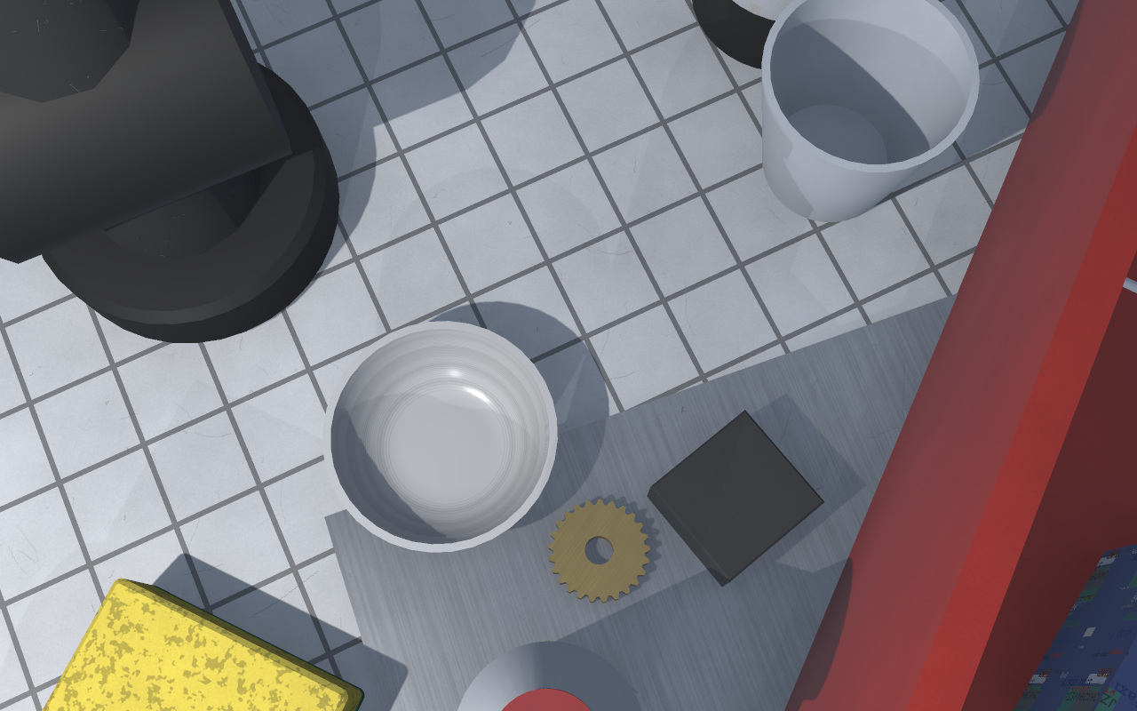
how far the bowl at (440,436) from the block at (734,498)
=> ~11.6 centimetres
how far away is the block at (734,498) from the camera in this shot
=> The depth is 44.9 centimetres.
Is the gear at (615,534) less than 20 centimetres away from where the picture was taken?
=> no
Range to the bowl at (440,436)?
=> Roughly 47.7 centimetres from the viewpoint.
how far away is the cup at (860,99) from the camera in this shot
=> Its depth is about 50.6 centimetres.
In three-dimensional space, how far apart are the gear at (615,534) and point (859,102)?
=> 20.6 centimetres
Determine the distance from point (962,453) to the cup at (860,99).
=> 20.0 centimetres
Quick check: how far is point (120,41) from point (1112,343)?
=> Around 38.1 centimetres, point to point.
